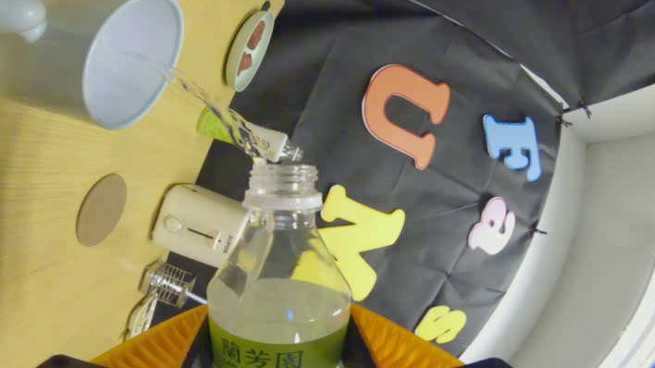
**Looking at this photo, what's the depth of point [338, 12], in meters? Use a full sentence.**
The camera is separated from point [338, 12] by 0.739 m.

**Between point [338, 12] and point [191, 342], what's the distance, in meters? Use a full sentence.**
Point [338, 12] and point [191, 342] sit about 0.922 m from each other.

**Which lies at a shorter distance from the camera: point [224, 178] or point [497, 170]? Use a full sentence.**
Measured from the camera, the closer of point [224, 178] and point [497, 170] is point [224, 178].

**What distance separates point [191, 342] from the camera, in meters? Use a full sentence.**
Along the camera's viewing axis, point [191, 342] is 0.089 m out.

